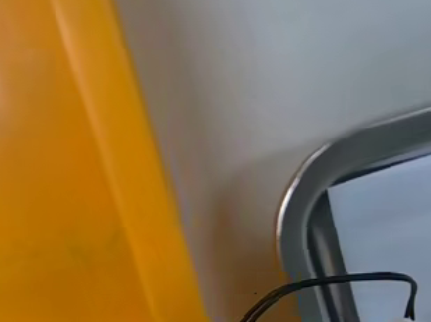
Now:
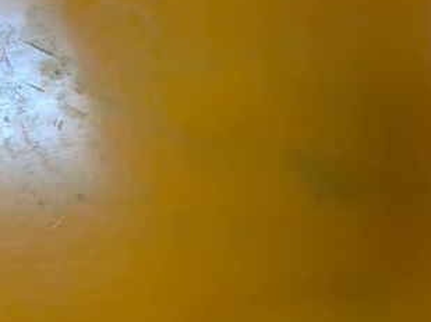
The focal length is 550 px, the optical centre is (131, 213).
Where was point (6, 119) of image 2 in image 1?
out of view
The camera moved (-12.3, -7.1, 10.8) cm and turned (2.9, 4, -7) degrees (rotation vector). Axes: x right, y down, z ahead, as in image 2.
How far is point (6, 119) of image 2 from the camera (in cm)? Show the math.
Match in image 1: out of view, so can't triangulate
Estimated depth ≈ 10.3 cm
